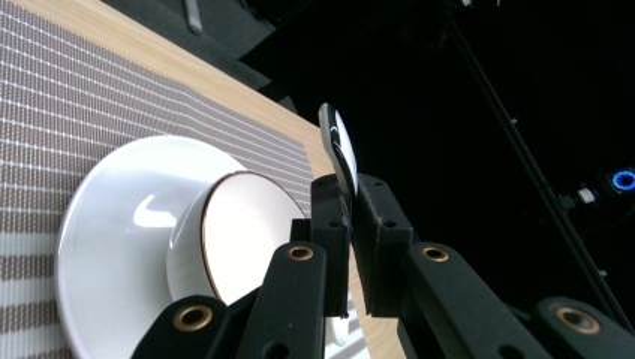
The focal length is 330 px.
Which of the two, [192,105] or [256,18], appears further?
[256,18]

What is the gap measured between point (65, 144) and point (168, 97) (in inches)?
4.30

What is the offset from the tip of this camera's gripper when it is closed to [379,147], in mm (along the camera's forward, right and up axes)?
(1315, 262, 150)

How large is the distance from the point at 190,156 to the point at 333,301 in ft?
0.703

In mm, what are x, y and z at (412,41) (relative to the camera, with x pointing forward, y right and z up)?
(1417, 415, 608)

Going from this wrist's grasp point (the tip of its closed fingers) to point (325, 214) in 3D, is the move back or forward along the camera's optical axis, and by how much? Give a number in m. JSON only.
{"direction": "back", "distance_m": 0.028}

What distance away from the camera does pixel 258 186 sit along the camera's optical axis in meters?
0.230

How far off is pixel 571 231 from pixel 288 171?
106.2 centimetres

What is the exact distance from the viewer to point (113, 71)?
0.249 m

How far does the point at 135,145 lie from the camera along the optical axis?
0.705 feet

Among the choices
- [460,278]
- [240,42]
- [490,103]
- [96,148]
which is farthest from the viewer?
[240,42]

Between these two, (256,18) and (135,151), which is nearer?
(135,151)

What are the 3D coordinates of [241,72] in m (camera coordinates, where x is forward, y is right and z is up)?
(1.906, -0.445, 0.631)

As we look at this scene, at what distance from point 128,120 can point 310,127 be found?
13.40 inches

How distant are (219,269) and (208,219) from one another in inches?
1.14

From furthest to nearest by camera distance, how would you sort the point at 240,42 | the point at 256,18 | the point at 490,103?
the point at 256,18, the point at 240,42, the point at 490,103

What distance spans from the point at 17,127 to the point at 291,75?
157.7cm

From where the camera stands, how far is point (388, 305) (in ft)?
0.266

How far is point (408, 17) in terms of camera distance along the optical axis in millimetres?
1436

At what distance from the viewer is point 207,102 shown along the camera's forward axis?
337mm

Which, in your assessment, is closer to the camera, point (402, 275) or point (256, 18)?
point (402, 275)

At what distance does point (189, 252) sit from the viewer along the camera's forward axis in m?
0.165

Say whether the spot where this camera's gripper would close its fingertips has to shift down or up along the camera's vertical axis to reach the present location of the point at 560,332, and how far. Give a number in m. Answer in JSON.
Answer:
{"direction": "down", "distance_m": 0.016}

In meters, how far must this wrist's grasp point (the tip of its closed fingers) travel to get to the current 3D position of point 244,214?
0.133

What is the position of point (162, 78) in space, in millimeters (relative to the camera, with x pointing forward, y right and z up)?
(294, -141, 92)

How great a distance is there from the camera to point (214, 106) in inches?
13.54

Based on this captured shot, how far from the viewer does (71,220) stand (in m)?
0.163
